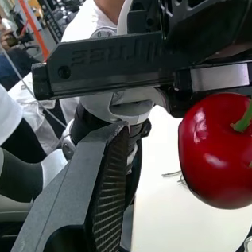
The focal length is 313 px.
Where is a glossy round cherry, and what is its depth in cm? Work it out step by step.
Pixel: (219, 149)
Opposite edges: (227, 93), (227, 208)
Span in pixels = 208 - 93 = 115 px
True span ≈ 3.1 cm
Depth = focal length × true span / span in pixels = 313 × 3.1 / 115 = 8.4 cm
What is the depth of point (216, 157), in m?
0.08
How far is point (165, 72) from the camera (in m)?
0.10
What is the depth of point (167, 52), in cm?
10.0
